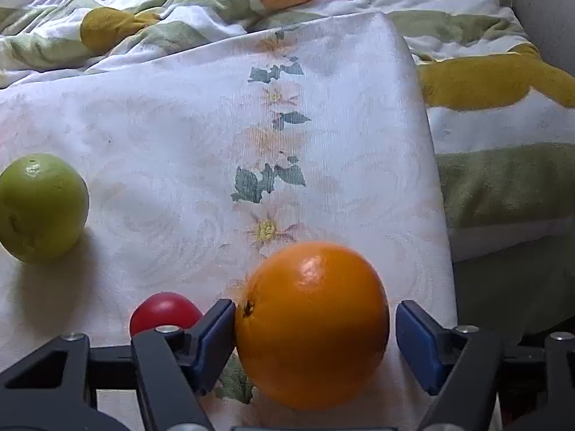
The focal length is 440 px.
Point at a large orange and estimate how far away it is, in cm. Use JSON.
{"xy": [313, 311], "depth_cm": 11.2}
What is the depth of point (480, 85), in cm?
41.8
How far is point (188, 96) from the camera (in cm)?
26.4
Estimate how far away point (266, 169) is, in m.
0.225
